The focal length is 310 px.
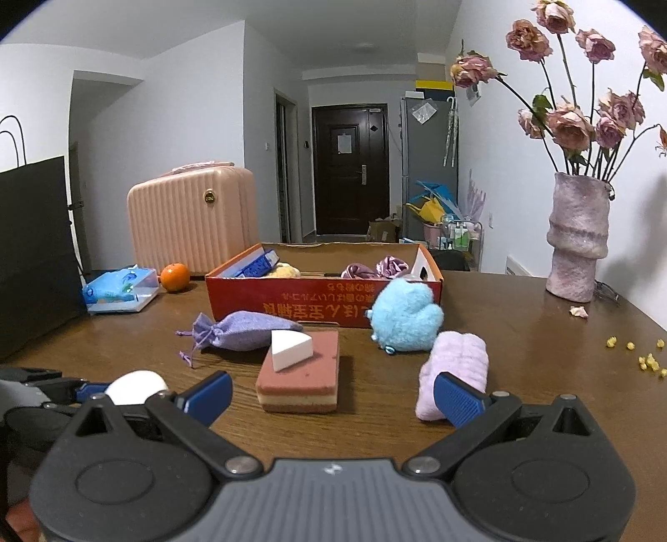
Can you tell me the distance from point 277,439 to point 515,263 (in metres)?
1.403

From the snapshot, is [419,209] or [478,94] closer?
[478,94]

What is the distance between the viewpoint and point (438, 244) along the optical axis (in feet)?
8.360

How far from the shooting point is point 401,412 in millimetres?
265

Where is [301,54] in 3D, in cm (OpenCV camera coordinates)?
(-44.7, -328.6, 316.7)

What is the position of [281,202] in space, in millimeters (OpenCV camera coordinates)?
(-673, -1248, 3765)

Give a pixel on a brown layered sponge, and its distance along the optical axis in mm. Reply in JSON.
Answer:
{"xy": [300, 375], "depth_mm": 270}

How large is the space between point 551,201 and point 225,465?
1257 mm

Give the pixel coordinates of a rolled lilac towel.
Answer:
[454,371]

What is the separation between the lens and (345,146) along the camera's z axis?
4422 mm

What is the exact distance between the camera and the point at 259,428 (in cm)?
24.9

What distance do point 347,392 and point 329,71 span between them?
491.4 cm

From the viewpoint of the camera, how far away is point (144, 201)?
587 mm

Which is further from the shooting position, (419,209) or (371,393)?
(419,209)

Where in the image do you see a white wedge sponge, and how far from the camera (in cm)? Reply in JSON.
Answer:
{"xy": [289, 348], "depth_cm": 27.7}

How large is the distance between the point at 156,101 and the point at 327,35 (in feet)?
6.807

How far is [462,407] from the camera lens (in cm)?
10.6

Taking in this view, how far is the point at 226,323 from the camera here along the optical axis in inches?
14.18

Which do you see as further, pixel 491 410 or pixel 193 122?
pixel 193 122

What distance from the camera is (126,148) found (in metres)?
2.711
